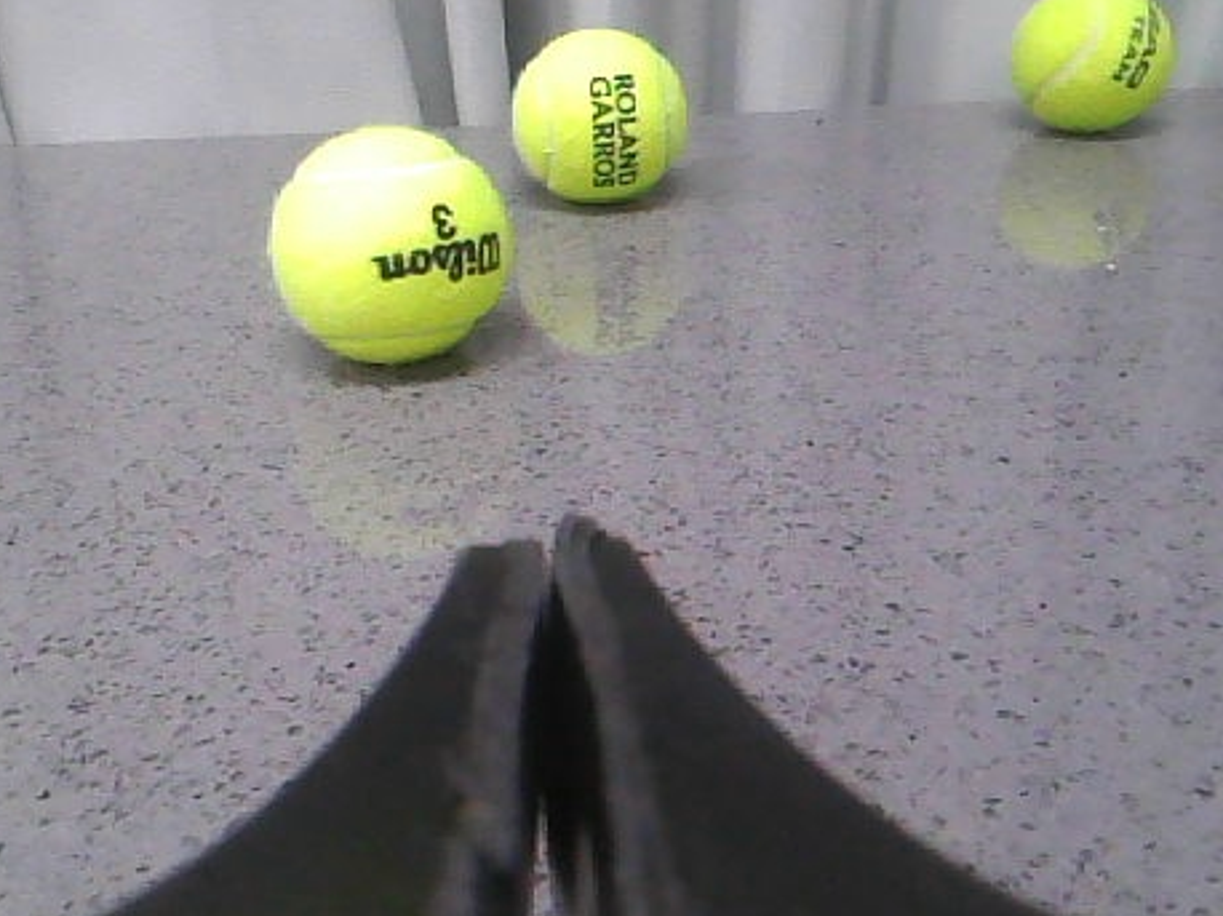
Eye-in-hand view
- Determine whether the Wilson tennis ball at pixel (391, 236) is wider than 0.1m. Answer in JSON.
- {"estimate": false}
